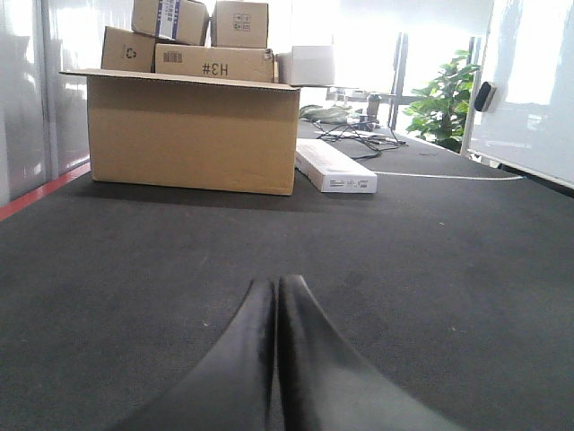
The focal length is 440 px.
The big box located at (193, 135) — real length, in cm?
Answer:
43.6 centimetres
